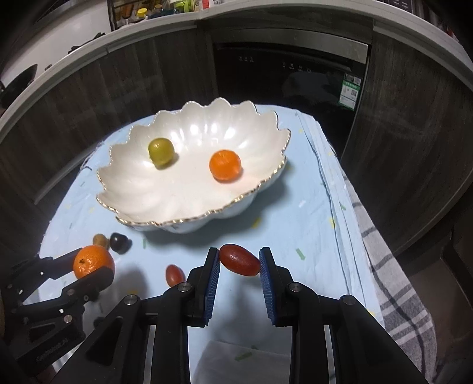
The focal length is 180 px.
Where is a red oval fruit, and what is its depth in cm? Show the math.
Position in the image: (239, 260)
Endpoints: (233, 272), (245, 248)
Size in the image = sqrt((245 - 233)**2 + (272 - 248)**2) = 27 px
Real size ~ 1.8 cm
Distance from the camera = focal length * real size / size in the image = 180 * 1.8 / 27 = 12.0 cm
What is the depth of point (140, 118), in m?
0.598
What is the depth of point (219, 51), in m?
0.521
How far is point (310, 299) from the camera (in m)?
0.066
